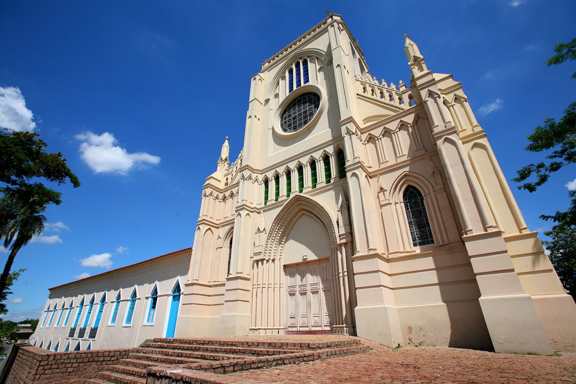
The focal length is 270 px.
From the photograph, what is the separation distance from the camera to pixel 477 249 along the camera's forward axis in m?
8.23

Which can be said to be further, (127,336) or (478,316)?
(127,336)

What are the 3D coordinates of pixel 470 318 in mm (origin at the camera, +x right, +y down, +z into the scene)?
(5639, 3922, 8344)

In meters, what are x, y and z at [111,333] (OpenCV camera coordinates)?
(-13.47, 10.83, 20.61)

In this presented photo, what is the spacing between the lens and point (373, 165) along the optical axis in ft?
41.7

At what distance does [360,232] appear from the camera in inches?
415

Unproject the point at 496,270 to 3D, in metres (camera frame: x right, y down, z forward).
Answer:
(6.02, 2.26, 7.79)

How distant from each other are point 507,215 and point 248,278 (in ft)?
36.9

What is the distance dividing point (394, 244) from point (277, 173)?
8077 millimetres

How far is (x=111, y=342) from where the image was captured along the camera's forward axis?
2009 centimetres

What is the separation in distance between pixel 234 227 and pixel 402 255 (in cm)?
903

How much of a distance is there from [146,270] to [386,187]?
19.0m

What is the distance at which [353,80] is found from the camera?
616 inches

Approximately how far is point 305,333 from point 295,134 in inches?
428

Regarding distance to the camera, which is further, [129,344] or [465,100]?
[129,344]

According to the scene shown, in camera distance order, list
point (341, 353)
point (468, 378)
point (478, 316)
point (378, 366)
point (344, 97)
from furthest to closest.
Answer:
point (344, 97), point (478, 316), point (341, 353), point (378, 366), point (468, 378)

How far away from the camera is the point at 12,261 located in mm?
18922

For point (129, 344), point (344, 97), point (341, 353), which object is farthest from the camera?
point (129, 344)

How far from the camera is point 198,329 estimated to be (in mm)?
14625

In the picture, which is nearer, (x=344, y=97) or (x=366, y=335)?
(x=366, y=335)

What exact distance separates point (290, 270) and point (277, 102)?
12206 mm

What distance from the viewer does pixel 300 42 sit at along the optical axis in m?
20.5

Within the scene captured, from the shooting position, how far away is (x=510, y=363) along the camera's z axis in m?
5.27
